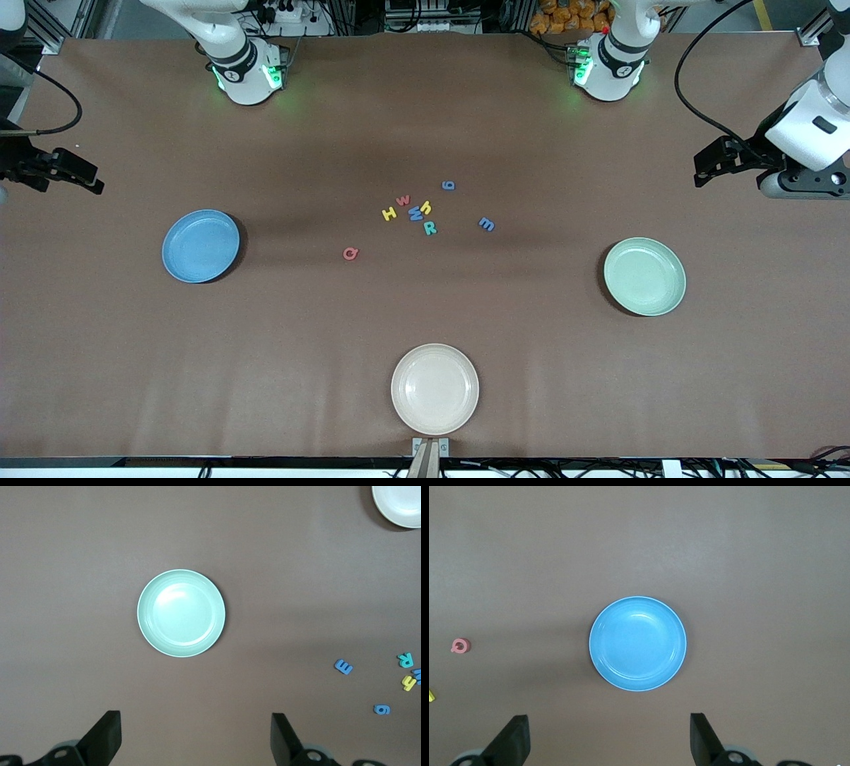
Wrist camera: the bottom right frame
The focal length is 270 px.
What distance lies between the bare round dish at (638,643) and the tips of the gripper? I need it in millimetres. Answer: 407 mm
